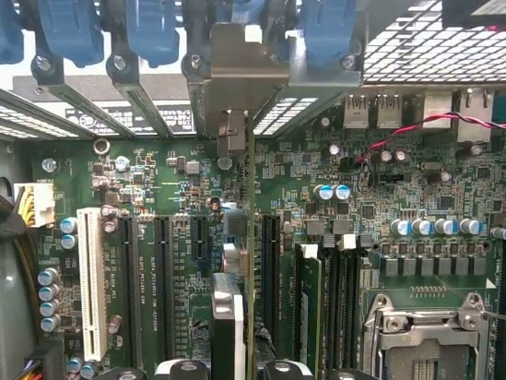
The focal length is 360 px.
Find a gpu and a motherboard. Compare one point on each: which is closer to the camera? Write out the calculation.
Gpu: pixel (228, 346), depth ≈ 12.2 cm
Motherboard: pixel (174, 184), depth ≈ 20.8 cm
Compare the depths: 12.2 < 20.8
Closer to the camera: gpu
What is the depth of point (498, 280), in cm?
21.5
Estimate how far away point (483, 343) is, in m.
0.217
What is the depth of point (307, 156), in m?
0.207
